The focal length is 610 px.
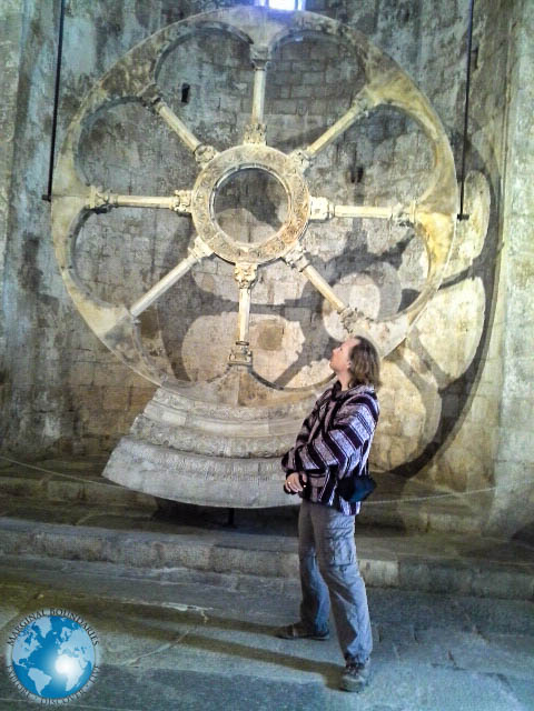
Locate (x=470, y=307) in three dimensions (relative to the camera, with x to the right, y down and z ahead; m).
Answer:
(1.90, -0.45, 5.68)

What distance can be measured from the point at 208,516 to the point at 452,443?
2495 mm

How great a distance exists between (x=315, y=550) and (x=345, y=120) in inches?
135

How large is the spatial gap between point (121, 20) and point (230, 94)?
1444 millimetres

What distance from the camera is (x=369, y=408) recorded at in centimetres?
261

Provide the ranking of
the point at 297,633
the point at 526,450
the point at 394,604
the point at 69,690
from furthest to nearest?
the point at 526,450, the point at 394,604, the point at 297,633, the point at 69,690

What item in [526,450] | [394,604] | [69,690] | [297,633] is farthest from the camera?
[526,450]

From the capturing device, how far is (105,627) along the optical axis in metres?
2.99

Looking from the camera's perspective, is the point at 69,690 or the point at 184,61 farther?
the point at 184,61

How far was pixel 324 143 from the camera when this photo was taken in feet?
15.8

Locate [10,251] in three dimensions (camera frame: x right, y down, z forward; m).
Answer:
(-2.44, -0.99, 5.78)

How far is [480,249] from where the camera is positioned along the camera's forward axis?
5555 mm

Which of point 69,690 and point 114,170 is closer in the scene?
point 69,690

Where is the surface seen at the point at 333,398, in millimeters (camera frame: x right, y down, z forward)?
(299, 194, 2744)

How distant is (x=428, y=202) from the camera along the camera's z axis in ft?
15.2

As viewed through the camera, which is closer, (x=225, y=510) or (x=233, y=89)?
(x=225, y=510)

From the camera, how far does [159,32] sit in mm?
4801

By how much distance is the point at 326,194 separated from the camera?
7.18 metres

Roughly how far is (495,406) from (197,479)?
242 cm

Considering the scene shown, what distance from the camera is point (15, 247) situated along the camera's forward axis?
19.3 ft

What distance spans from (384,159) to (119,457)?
184 inches

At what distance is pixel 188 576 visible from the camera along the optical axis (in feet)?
12.5

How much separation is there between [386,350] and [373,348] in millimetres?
1884
